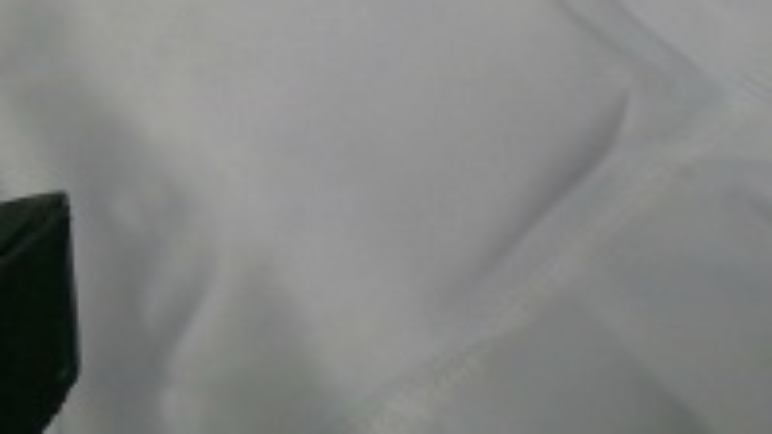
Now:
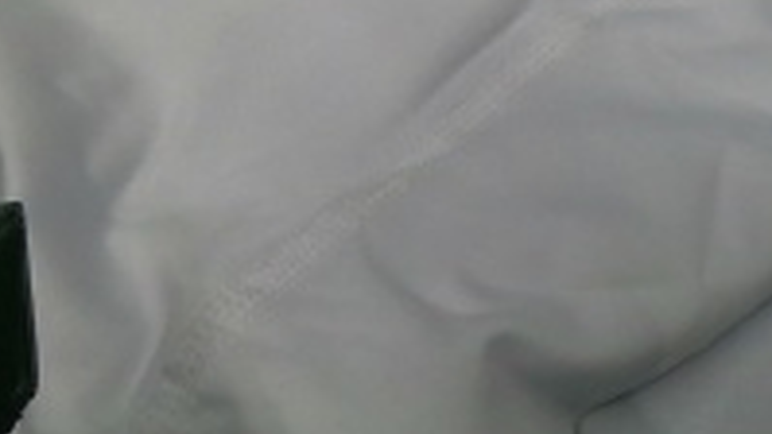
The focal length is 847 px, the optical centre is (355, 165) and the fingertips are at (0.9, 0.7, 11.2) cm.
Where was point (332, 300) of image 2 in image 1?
out of view
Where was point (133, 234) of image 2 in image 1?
[192, 397]
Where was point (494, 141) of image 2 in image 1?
[576, 310]
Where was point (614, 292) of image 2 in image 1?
out of view
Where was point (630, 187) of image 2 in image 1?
[724, 379]
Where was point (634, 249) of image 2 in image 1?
out of view
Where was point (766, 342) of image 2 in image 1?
out of view
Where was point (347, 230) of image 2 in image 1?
[421, 419]
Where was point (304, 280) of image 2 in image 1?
out of view
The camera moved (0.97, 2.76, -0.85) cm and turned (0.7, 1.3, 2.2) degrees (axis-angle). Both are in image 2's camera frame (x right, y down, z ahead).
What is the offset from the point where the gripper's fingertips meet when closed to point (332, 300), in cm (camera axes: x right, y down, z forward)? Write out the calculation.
Same point in image 1: out of view, so can't triangulate
Depth by eye ≈ 12.5 cm
Right of the camera = (x - centre x) * depth / focal length = (332 - 355) * 12.5 / 847 = -0.3 cm
Down from the camera = (y - centre y) * depth / focal length = (300 - 165) * 12.5 / 847 = 2.0 cm
Offset = (right, down, depth) - fingertips = (-0.3, 2.0, 12.5) - (0.9, 0.7, 11.2) = (-1.2, 1.3, 1.3) cm
Between the fingers? maybe
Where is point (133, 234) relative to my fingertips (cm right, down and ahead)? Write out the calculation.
Same point in image 1: (192, 397)
Lens distortion: small
With the camera's turn undone = (192, 397) rotated by (-0.7, -1.3, -2.2) degrees = (181, 416)
Shift in y = 416 - 234 = 182 px
Pixels from centre = 416 - 165 = 251 px
Depth = (focal length * move down - pixels from centre * move ahead) / shift = (847 * 2.76 - 251 * (-0.85)) / 182 = (2337.72 - (-213.35)) / 182 = 2551.07 / 182 = 14.0 cm
Right of the camera = (x - centre x) * depth / focal length = (133 - 355) * 14.0 / 847 = -3.7 cm
Down from the camera = (y - centre y) * depth / focal length = (234 - 165) * 14.0 / 847 = 1.1 cm
Offset = (right, down, depth) - fingertips = (-3.7, 1.1, 14.0) - (0.9, 0.7, 11.2) = (-4.6, 0.4, 2.8) cm
Between the fingers? no
